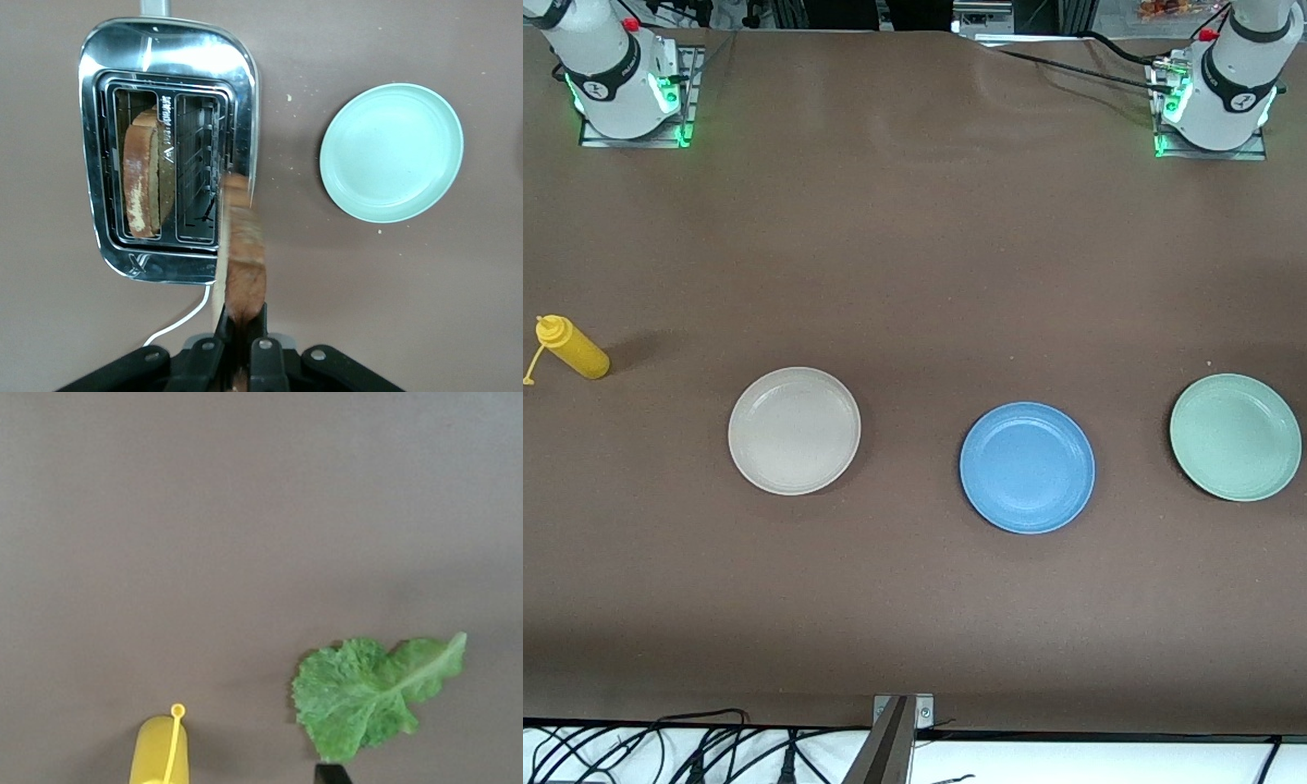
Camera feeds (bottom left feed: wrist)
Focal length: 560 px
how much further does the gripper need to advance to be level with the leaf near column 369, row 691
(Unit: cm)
35.6 centimetres in the pointing direction.
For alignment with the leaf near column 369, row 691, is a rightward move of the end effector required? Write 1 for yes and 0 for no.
1
